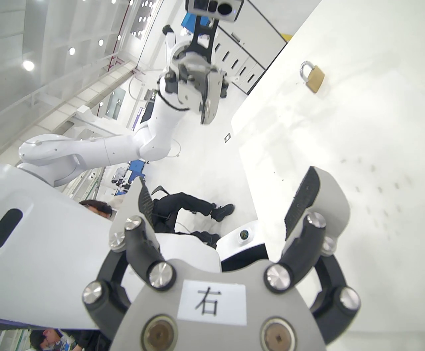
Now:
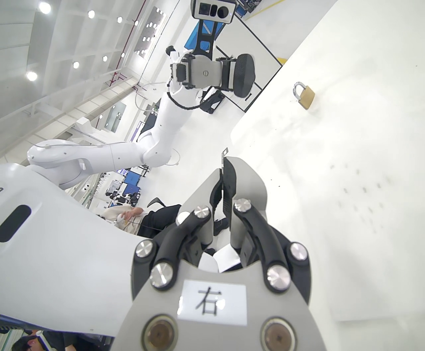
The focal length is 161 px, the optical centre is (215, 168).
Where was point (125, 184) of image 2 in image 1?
[130, 172]
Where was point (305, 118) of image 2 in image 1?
[314, 103]
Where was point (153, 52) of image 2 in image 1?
[150, 33]
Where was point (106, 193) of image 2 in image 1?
[112, 181]
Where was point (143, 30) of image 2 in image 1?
[139, 9]
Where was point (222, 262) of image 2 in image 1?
[225, 250]
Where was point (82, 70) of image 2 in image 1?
[79, 57]
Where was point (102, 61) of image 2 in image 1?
[98, 45]
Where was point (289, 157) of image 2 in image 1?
[294, 148]
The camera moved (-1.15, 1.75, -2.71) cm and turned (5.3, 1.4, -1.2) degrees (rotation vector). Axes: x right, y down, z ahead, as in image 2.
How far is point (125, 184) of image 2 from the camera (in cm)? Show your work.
Match in image 1: (130, 172)
Lens distortion: small
Corrected for the turn = (130, 172) rotated by (-5.3, -1.4, 1.2) degrees = (124, 185)
Parallax in x = 124 - 125 = -1 px, too small to triangulate
Depth ≈ 470.7 cm
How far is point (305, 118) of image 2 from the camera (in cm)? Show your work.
Match in image 1: (314, 103)
Lens distortion: small
Corrected for the turn = (314, 103) rotated by (-5.3, -1.4, 1.2) degrees = (307, 122)
Parallax in y = 122 - 118 = 4 px, too small to triangulate
Depth ≈ 37.0 cm
